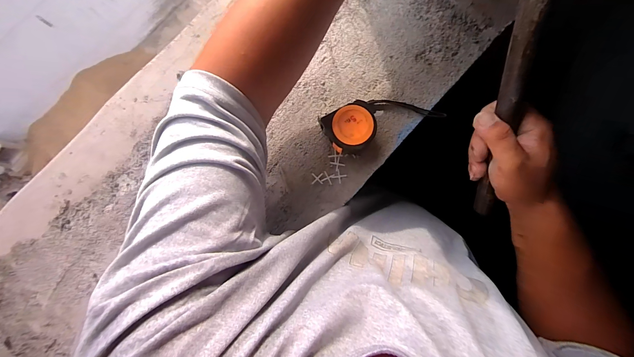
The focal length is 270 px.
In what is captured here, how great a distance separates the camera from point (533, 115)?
30.4 centimetres

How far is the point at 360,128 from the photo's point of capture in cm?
36.6

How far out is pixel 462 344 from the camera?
240 mm

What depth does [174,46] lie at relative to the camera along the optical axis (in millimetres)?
434

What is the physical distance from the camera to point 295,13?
261 millimetres

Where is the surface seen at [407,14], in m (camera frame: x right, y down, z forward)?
(0.141, -0.256, 0.426)

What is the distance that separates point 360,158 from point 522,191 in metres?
0.20

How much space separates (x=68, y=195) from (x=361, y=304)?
1.492 ft

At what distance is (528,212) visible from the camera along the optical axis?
1.077ft

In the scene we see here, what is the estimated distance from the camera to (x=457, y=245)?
1.430 feet

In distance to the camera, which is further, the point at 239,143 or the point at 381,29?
the point at 381,29

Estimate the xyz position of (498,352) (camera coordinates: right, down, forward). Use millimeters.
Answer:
(159, 152, 239)

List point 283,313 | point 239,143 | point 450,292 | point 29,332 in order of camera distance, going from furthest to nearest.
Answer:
point 29,332, point 450,292, point 239,143, point 283,313

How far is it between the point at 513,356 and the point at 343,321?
0.15 meters

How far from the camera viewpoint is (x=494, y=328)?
10.31 inches

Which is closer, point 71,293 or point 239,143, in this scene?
point 239,143

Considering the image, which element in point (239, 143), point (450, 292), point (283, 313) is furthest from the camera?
point (450, 292)

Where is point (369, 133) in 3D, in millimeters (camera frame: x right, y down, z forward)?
(70, -60, 364)

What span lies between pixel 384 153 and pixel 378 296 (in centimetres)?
21.3

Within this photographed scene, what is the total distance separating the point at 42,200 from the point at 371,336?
19.53 inches

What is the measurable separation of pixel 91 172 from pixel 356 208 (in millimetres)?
410

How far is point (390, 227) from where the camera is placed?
1.403 ft

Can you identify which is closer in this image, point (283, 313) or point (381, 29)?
point (283, 313)
